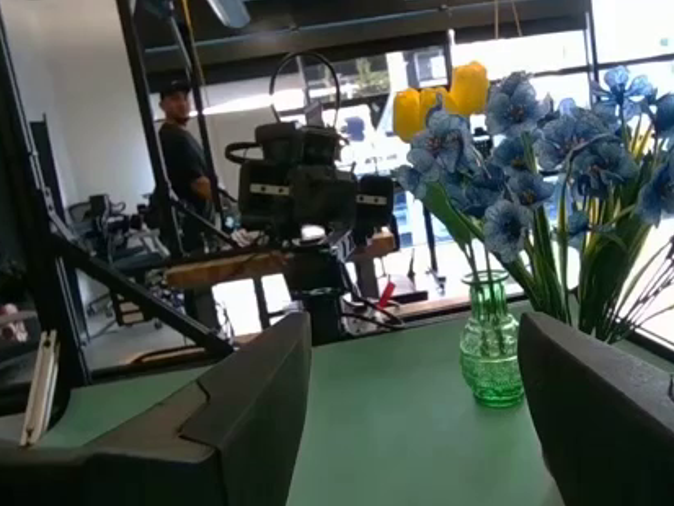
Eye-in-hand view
### Between the point at (643, 133) and the person at (178, 141), which is nearer the lens?
The point at (643, 133).

### Judging by depth only, is the point at (335, 30) nearer to the viewer than the point at (128, 384)?
No.

### Estimate depth: the point at (38, 428). I need it in feet.
Roughly 2.2 ft.

